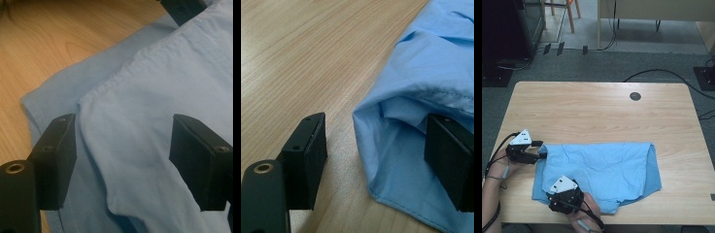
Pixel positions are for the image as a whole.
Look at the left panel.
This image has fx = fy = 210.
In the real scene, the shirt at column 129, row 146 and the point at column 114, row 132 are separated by 1.2 cm, point to point.
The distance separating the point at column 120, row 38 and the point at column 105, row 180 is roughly 12.5 cm.
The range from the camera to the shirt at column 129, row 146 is 11.8 cm.
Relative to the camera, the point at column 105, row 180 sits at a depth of 11.0 cm.
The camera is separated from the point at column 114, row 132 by 12.1 cm.
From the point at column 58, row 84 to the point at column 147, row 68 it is 6.0 cm.
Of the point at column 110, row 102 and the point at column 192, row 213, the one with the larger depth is the point at column 110, row 102.
